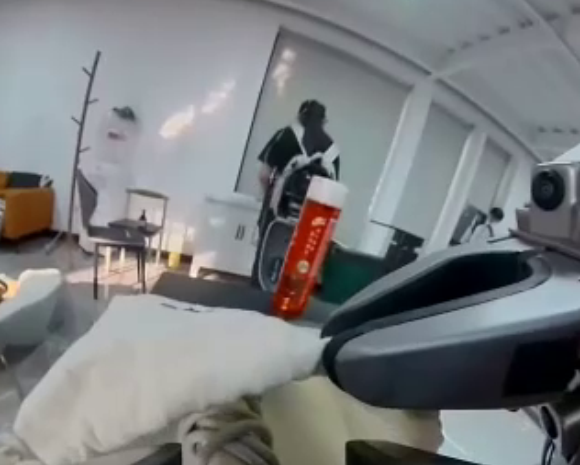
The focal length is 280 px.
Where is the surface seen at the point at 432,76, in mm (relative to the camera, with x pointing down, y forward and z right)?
(-1860, 3046, 1619)

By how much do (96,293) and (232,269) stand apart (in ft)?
3.93

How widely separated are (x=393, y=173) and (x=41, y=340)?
11.484 feet

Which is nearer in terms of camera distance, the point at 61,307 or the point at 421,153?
the point at 61,307

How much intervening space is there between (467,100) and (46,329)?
4.61 m

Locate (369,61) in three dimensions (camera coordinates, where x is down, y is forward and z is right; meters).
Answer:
(-1.904, 2.987, 0.875)

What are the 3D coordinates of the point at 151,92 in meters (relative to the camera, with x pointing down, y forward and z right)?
(-1.377, 2.453, -1.250)

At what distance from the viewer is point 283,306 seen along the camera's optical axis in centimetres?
44.4

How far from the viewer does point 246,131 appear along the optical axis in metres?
2.77

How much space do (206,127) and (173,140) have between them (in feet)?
1.09

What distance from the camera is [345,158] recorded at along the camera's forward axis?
3172 mm

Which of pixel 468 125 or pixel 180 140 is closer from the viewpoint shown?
pixel 180 140

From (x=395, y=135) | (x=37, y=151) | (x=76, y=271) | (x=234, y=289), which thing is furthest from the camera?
(x=395, y=135)

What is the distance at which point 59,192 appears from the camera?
7.692 ft

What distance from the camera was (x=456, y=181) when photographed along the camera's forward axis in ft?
11.68

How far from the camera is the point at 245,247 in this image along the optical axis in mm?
2481

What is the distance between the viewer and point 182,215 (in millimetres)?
2692

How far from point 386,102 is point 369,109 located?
0.24m

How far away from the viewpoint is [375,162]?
3.28m

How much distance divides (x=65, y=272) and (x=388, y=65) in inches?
147.00

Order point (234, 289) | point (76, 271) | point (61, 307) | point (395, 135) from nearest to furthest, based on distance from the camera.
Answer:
1. point (234, 289)
2. point (61, 307)
3. point (76, 271)
4. point (395, 135)

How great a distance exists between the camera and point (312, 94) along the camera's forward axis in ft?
9.66

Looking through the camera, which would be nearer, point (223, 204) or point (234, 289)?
point (234, 289)
